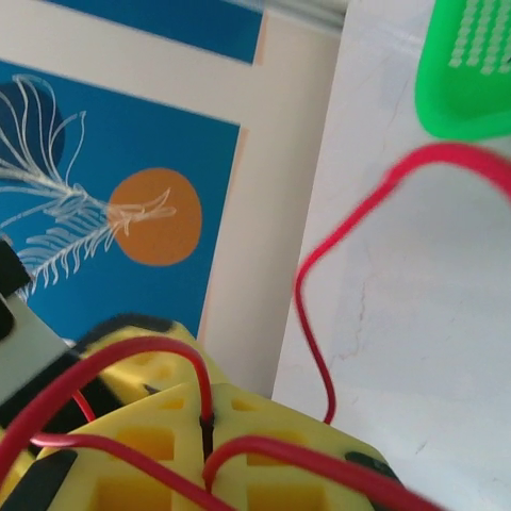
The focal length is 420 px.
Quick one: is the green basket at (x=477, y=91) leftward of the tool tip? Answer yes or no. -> no
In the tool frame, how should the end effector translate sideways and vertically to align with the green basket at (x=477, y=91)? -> 19.3 cm to the right, 4.4 cm up
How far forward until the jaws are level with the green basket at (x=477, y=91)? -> 25.3 cm
